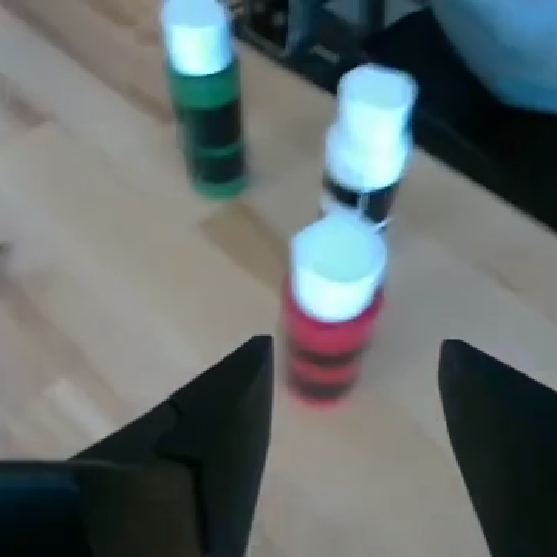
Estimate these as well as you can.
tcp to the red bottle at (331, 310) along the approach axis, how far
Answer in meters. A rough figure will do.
The red bottle at (331, 310): 0.04 meters.
